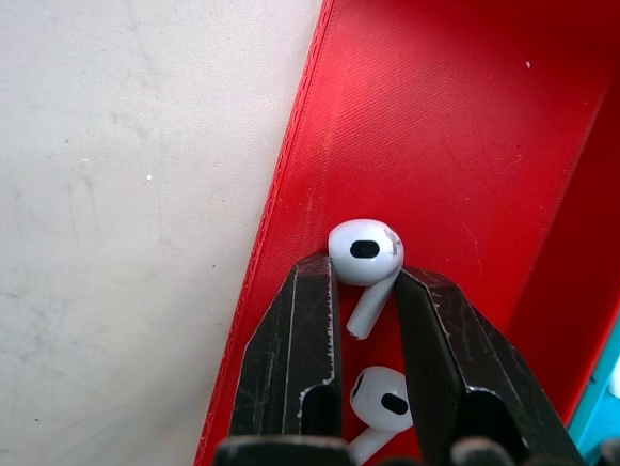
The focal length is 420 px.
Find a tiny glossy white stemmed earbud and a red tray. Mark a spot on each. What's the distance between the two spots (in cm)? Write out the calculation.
Tiny glossy white stemmed earbud: pixel (366, 250), depth ≈ 9.2 cm
Red tray: pixel (504, 125), depth ≈ 10.7 cm
Offset across the image ≈ 4.8 cm
Depth offset = 10.7 − 9.2 = 1.5 cm
Straight-line distance = √(offset across the image² + depth offset²) = √(4.8² + 1.5²) = 5.0 cm
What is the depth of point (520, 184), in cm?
11.0
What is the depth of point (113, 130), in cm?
9.4
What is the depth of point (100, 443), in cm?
10.2
